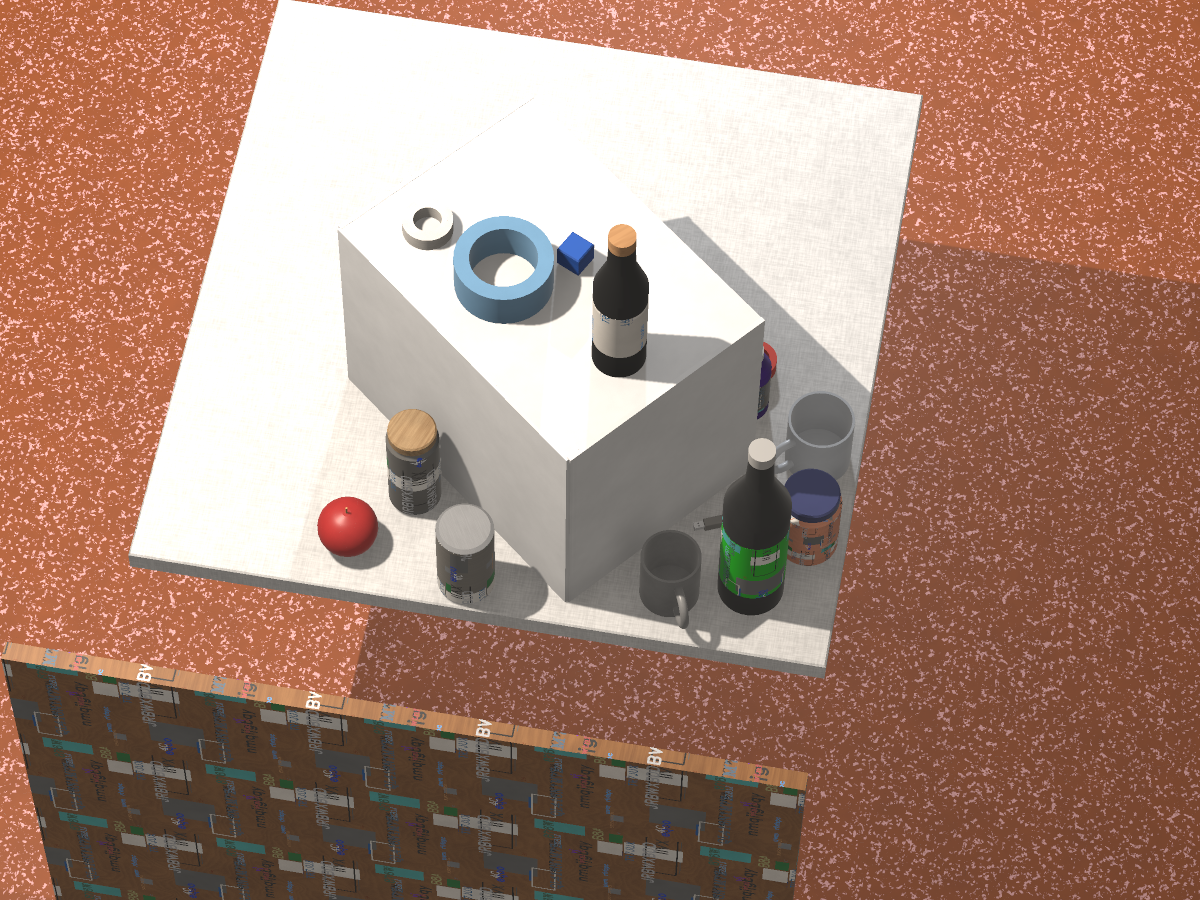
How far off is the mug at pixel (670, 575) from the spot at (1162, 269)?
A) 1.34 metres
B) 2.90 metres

A

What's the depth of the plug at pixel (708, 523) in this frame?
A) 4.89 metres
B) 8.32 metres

A

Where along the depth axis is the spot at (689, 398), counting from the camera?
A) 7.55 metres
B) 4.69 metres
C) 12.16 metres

B

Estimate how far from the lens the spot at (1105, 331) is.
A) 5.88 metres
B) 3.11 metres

A

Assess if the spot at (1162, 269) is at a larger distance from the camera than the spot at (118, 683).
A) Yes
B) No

A

